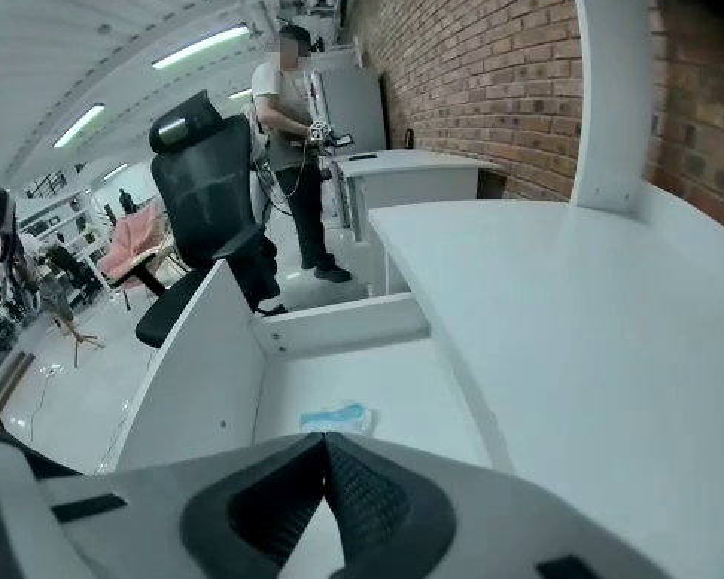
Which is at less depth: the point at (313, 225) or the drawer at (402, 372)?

The drawer at (402, 372).

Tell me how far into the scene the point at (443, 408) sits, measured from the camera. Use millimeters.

271 millimeters.

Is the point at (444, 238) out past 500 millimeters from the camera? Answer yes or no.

No.

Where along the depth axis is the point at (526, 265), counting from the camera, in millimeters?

169 millimeters.

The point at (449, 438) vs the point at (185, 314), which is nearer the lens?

The point at (185, 314).

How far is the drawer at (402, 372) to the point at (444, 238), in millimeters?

201 millimeters.

